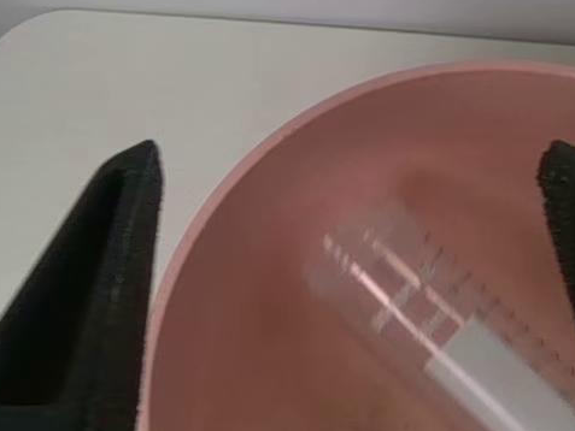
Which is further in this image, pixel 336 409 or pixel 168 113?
pixel 168 113

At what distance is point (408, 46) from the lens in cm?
27.1

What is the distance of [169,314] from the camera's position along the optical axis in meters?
0.160

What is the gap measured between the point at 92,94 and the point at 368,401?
14.1 cm

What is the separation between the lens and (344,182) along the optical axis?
197mm

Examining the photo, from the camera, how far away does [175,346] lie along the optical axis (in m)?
0.162

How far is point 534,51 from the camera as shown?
10.57 inches

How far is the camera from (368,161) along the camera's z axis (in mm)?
195

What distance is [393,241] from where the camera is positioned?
209 millimetres

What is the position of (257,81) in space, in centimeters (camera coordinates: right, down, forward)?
(-1.0, -4.7, 26.8)

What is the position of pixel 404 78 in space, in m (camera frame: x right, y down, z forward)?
(0.027, -0.031, 0.178)

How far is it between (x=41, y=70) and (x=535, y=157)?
0.570ft

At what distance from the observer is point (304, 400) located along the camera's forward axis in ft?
0.677

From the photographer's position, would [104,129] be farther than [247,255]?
Yes

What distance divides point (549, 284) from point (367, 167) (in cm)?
6.1

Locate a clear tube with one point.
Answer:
(480, 365)

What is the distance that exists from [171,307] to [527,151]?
0.098m
